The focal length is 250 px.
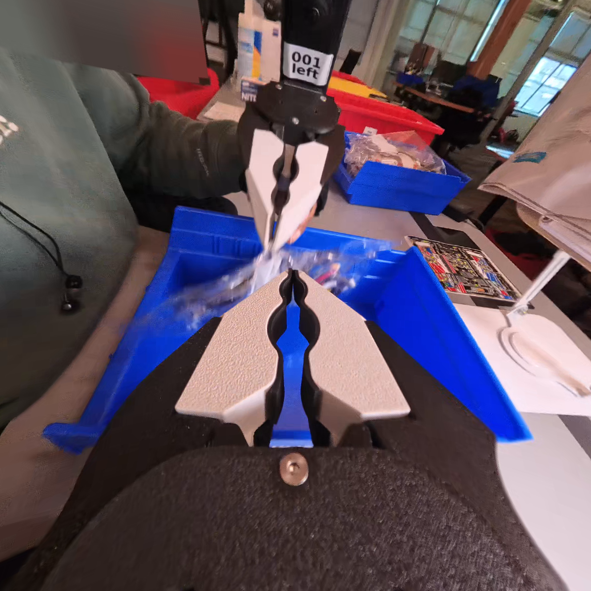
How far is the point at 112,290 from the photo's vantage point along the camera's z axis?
286mm

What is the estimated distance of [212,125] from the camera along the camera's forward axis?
0.337 m

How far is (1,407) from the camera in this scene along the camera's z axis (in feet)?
0.615

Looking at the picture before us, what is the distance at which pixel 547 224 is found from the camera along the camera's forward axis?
29.4cm

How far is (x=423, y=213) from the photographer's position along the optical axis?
2.113 feet

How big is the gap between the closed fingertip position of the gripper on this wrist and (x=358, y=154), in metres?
0.563

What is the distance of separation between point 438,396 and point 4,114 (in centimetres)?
34.0

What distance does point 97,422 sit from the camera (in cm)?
16.0

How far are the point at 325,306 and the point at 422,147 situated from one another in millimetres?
750

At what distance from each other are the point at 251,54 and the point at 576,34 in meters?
6.466

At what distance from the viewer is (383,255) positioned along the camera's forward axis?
12.12 inches

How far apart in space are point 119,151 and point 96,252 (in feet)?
0.517

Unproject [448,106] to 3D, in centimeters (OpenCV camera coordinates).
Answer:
(174.3, -214.5, 281.6)

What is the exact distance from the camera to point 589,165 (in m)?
0.277

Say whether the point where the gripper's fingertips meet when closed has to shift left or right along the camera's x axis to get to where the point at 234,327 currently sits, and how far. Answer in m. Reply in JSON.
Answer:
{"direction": "left", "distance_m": 0.023}

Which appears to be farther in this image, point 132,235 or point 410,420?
point 132,235

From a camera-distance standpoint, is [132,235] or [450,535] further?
[132,235]

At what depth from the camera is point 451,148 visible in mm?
3530

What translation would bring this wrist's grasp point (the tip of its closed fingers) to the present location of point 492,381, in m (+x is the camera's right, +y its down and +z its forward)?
(0.151, 0.081, 0.038)

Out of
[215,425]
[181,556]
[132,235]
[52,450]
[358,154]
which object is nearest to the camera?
[181,556]

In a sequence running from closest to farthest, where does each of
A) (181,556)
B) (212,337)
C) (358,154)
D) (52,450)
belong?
1. (181,556)
2. (212,337)
3. (52,450)
4. (358,154)

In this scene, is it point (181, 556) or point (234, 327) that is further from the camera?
point (234, 327)

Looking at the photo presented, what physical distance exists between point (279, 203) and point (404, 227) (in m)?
0.437

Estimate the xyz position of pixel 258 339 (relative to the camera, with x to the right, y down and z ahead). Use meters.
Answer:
(-0.013, 0.015, 0.086)

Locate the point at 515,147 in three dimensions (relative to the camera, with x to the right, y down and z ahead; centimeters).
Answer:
(393.7, -265.3, 443.8)

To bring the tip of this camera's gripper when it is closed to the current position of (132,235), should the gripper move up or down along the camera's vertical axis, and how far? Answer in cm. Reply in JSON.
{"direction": "up", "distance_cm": 6.6}

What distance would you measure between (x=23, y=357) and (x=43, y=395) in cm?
3.5
